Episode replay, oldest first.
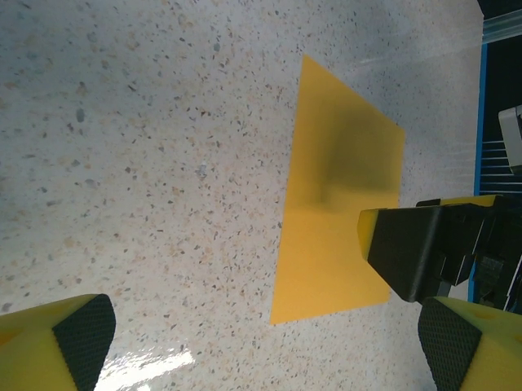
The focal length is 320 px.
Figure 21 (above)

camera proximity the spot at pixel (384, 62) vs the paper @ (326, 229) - The paper @ (326, 229).
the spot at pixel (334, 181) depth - 26.8 cm.
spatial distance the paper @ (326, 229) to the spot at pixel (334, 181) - 4.1 cm.
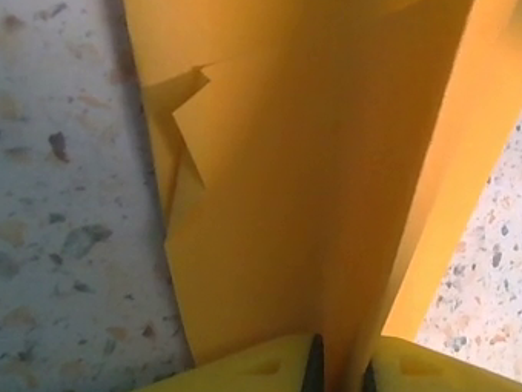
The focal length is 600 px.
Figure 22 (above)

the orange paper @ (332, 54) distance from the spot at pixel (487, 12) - 3.8 cm.
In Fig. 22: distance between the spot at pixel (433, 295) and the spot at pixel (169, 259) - 5.3 cm.
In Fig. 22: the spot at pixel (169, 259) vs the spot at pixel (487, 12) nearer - The spot at pixel (169, 259).
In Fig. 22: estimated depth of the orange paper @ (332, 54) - 8.7 cm.
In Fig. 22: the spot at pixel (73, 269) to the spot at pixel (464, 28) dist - 7.3 cm.
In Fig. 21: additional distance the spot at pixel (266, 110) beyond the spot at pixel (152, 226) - 5.3 cm.
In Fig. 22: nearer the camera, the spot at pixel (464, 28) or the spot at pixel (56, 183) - The spot at pixel (56, 183).
